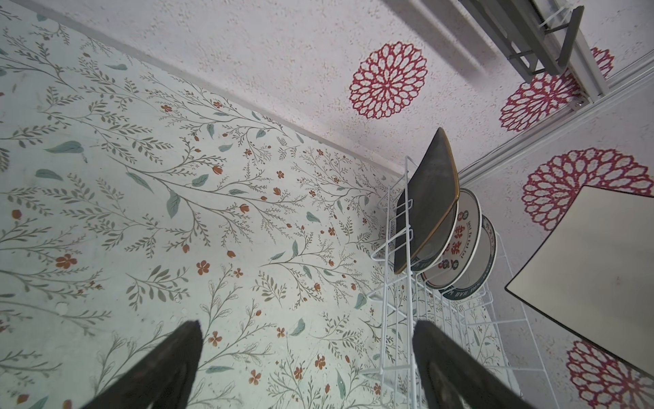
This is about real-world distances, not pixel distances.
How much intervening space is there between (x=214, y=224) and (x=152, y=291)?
0.104 metres

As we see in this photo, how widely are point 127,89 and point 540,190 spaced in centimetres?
96.1

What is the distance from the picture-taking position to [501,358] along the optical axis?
537mm

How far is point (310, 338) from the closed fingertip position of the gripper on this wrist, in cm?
25.9

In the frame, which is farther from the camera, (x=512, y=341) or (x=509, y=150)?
(x=509, y=150)

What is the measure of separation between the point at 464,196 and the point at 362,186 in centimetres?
21.5

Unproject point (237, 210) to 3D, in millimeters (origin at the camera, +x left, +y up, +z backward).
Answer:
(109, -11, -357)

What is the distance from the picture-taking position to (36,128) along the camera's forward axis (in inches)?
10.58

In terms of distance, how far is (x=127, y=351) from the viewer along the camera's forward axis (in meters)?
0.222

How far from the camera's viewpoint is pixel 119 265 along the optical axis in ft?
0.818

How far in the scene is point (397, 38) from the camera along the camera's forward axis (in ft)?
1.464

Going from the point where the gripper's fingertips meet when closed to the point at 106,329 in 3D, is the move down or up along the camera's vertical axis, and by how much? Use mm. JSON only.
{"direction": "down", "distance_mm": 63}

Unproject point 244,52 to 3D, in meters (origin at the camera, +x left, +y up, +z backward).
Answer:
(0.123, 0.275, -0.447)

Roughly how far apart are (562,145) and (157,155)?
93.3 cm

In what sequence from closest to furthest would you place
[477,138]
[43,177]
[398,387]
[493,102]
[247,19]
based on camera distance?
[43,177] → [398,387] → [247,19] → [493,102] → [477,138]

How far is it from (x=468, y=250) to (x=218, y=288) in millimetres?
416

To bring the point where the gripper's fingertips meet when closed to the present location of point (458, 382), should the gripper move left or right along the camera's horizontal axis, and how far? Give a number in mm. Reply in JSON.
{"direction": "right", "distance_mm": 50}

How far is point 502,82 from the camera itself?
0.531 metres

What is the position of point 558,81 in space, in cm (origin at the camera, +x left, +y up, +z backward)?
(-59.1, 26.7, -53.9)

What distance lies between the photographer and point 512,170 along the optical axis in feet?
2.252

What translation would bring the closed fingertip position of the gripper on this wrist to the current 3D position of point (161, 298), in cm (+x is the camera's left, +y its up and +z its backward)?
(16.1, -4.8, -16.2)

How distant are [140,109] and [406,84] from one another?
1.722 feet

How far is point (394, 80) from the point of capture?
0.516m

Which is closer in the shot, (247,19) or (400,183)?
(247,19)

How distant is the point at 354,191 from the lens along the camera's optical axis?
21.40 inches

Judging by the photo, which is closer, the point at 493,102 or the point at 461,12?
the point at 461,12

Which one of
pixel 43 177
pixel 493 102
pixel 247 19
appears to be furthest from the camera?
pixel 493 102
